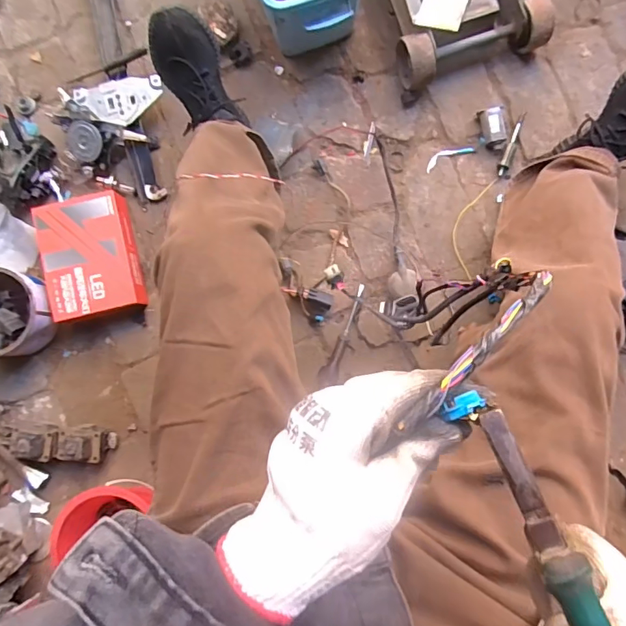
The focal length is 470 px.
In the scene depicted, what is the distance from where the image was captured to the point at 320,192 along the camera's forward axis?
0.88 m

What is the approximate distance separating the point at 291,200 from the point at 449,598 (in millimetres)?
672

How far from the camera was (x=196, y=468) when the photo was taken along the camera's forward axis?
0.42 m

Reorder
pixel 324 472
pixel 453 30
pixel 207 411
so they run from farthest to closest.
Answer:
1. pixel 453 30
2. pixel 207 411
3. pixel 324 472

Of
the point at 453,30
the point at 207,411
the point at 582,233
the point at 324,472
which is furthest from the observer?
the point at 453,30

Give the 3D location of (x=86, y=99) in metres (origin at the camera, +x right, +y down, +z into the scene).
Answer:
(-0.413, -0.389, 0.862)

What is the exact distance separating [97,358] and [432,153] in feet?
2.39

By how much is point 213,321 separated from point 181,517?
17.8cm

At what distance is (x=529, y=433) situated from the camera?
44.6cm

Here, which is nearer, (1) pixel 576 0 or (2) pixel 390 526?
(2) pixel 390 526

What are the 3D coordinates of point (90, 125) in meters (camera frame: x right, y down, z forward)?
(-0.399, -0.336, 0.847)

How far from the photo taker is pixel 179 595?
0.23 m

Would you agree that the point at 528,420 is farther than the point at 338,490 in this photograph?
Yes

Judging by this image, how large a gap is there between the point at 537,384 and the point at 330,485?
0.31m

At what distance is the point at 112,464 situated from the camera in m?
0.85

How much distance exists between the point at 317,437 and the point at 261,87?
83.7cm

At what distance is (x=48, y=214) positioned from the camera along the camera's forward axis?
845 mm

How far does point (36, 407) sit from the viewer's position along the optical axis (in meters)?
0.87

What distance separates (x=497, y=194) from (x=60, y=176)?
82.2 cm

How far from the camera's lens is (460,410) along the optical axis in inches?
9.24

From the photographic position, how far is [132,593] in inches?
9.34

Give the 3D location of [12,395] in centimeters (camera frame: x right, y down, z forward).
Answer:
(-56.1, 15.3, 88.2)

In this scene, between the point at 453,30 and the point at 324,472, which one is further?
the point at 453,30
